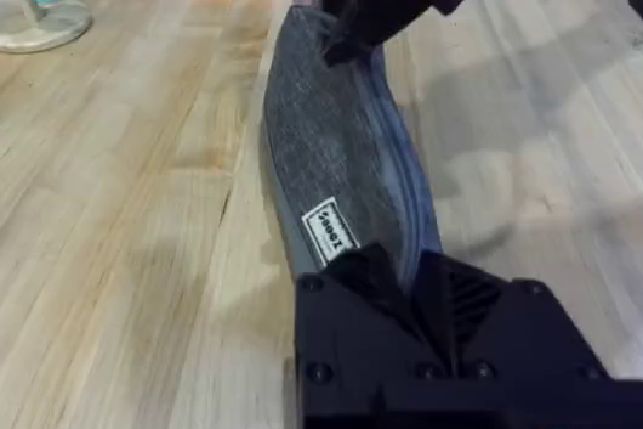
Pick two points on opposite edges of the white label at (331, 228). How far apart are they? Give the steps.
True size ~ 2.1 cm
Endpoints: (309, 240), (345, 222)
Size in the image = sqrt((345 - 309)**2 + (240 - 222)**2) = 40 px
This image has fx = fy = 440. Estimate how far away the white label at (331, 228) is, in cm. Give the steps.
Depth = focal length * true size / size in the image = 440 * 2.1 / 40 = 23.1 cm
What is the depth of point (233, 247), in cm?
26.8
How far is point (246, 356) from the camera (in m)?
0.224
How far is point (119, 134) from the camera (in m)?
0.338
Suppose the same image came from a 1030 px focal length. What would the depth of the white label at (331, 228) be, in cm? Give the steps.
Depth = focal length * true size / size in the image = 1030 * 2.1 / 40 = 54.1 cm
